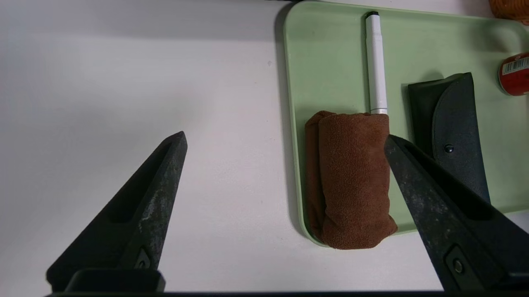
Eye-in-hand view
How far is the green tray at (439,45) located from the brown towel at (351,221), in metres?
0.28 m
